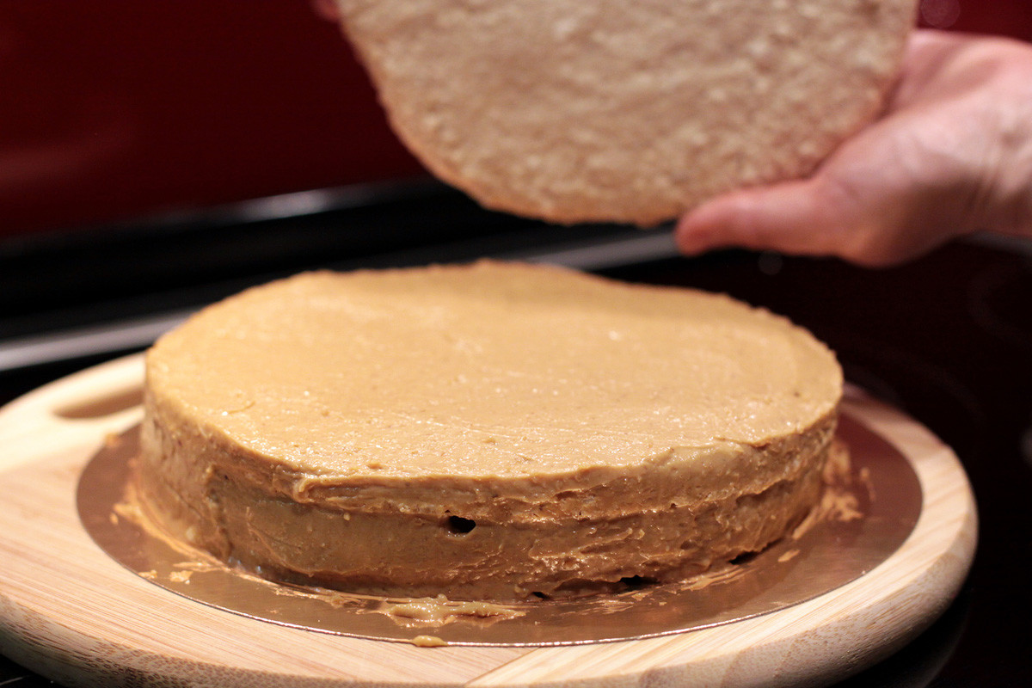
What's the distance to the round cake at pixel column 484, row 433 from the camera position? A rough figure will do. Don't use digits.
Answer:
nineteen inches
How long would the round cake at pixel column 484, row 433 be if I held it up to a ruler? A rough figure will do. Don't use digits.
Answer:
nine inches
